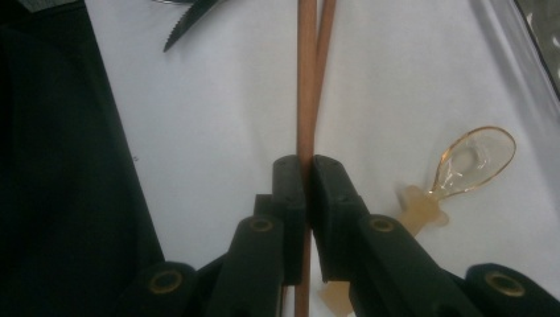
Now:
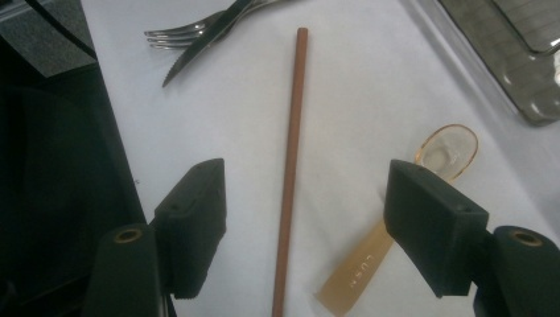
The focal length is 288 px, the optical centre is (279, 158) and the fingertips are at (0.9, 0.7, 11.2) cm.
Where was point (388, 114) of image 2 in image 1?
[419, 104]
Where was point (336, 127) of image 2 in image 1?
[357, 114]
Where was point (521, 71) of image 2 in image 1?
out of view
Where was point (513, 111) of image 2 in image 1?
[557, 111]
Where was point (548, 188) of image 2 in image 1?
out of view
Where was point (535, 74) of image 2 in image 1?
out of view
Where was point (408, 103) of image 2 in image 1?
[443, 94]
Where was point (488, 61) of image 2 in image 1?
[543, 49]
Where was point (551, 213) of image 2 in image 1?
out of view
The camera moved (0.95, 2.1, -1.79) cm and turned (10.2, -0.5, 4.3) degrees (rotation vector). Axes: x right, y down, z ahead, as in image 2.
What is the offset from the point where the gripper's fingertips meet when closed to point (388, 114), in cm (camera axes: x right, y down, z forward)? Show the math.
In image 1: (419, 104)
Lens distortion: small
With the camera's turn undone = (419, 104) rotated by (-10.2, 0.5, -4.3) degrees = (417, 146)
Shift in y = 146 - 114 = 32 px
Pixels from centre = 146 - 158 = -12 px
Depth = (focal length * move down - pixels from centre * move ahead) / shift = (288 * 2.1 - (-12) * (-1.79)) / 32 = (604.8 - 21.48) / 32 = 583.32 / 32 = 18.2 cm
Right of the camera = (x - centre x) * depth / focal length = (388 - 279) * 18.2 / 288 = 6.9 cm
Down from the camera = (y - centre y) * depth / focal length = (114 - 158) * 18.2 / 288 = -2.8 cm
Offset = (right, down, depth) - fingertips = (6.9, -2.8, 18.2) - (0.9, 0.7, 11.2) = (6.0, -3.5, 7.0) cm
If I closed now, would that point be between the fingertips? no
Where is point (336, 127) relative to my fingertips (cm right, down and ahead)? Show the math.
In image 1: (357, 114)
Lens distortion: small
With the camera's turn undone = (357, 114) rotated by (-10.2, 0.5, -4.3) degrees = (357, 160)
Shift in y = 160 - 127 = 33 px
Pixels from centre = 160 - 158 = 2 px
Depth = (focal length * move down - pixels from centre * move ahead) / shift = (288 * 2.1 - 2 * (-1.79)) / 33 = (604.8 - (-3.58)) / 33 = 608.38 / 33 = 18.4 cm
Right of the camera = (x - centre x) * depth / focal length = (336 - 279) * 18.4 / 288 = 3.6 cm
Down from the camera = (y - centre y) * depth / focal length = (127 - 158) * 18.4 / 288 = -2.0 cm
Offset = (right, down, depth) - fingertips = (3.6, -2.0, 18.4) - (0.9, 0.7, 11.2) = (2.7, -2.7, 7.2) cm
If I closed now, would that point be between the fingertips? no
